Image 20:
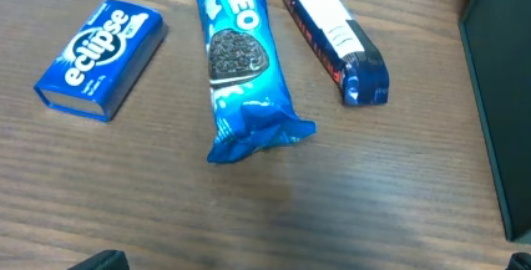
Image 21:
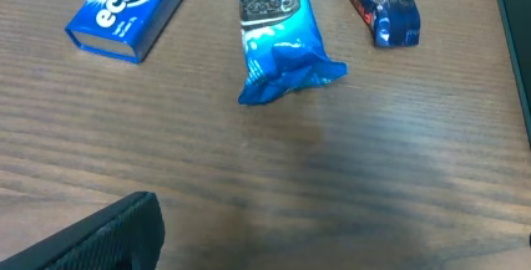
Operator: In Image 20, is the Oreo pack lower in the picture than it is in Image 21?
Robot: yes
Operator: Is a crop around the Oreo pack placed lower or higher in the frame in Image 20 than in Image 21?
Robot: lower
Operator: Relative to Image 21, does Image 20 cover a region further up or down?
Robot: up
